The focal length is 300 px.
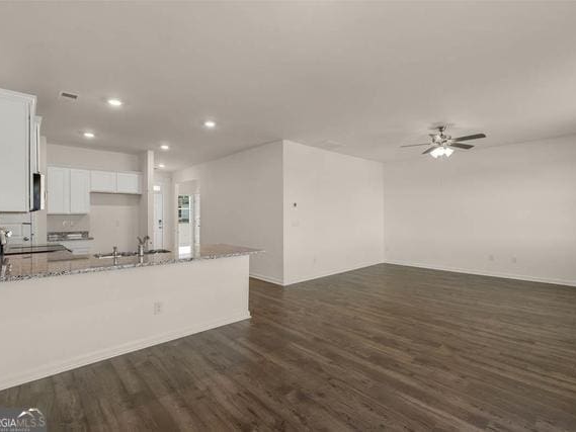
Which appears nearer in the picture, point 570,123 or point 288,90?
point 288,90

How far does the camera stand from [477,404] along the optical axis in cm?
205

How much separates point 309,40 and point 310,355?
2.74m

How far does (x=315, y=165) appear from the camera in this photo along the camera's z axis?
6.16 meters

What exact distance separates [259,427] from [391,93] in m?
3.42

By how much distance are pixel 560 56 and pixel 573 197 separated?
13.0ft

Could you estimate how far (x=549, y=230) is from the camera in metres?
5.48

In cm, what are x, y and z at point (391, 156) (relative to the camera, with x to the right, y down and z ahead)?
(245, -141, 699)

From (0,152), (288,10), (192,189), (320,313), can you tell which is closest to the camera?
(288,10)

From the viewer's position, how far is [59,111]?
409cm

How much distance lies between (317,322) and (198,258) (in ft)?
5.29

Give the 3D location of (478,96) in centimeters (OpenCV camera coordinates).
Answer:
(227, -142, 349)

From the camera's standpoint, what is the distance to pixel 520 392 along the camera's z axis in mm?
2181

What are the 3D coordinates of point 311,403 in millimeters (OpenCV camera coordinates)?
(167, 1315, 2099)

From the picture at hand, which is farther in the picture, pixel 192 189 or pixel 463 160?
pixel 192 189

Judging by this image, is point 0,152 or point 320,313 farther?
point 320,313

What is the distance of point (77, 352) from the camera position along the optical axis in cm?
268

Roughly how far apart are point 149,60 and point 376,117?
2.93 meters

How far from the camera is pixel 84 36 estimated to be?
2.39 m

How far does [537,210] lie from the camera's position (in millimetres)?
5611

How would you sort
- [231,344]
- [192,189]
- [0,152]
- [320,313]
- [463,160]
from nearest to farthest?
[0,152]
[231,344]
[320,313]
[463,160]
[192,189]

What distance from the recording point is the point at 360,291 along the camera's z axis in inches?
198

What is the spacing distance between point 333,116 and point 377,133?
3.90ft
